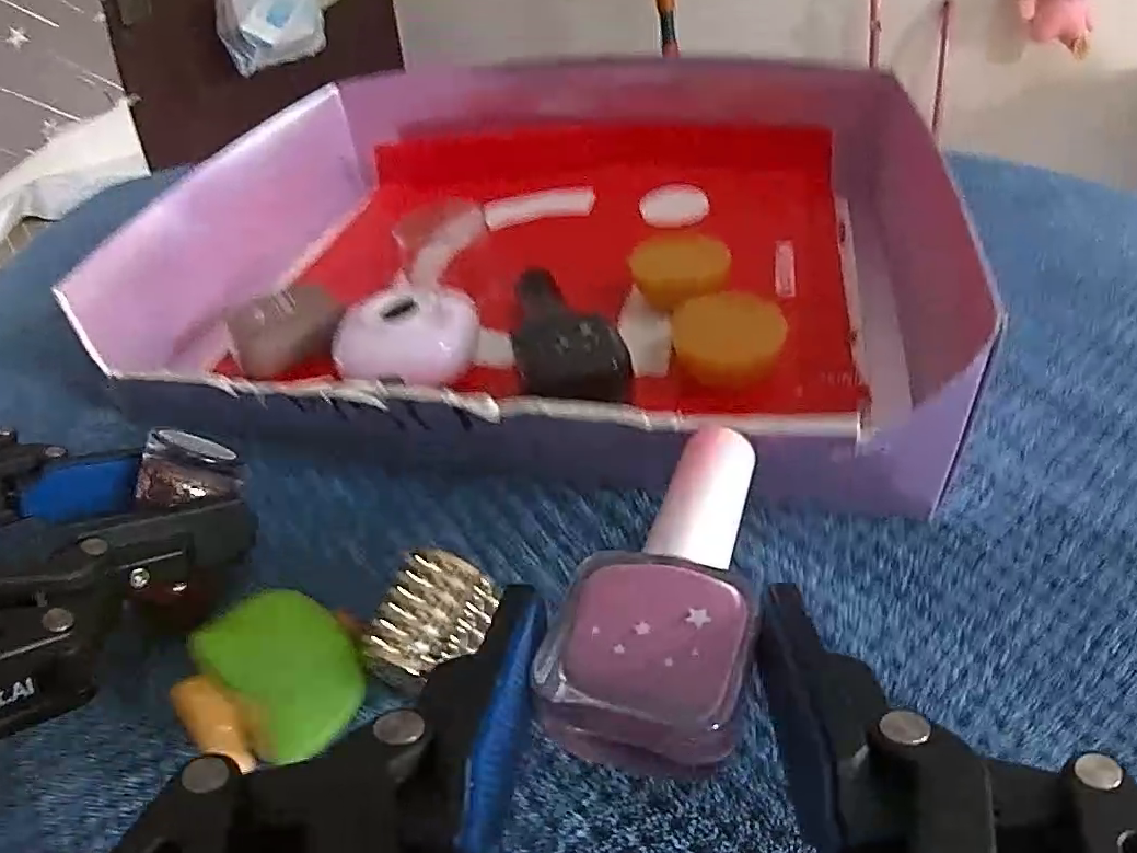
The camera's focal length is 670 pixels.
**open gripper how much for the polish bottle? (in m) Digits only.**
0.03

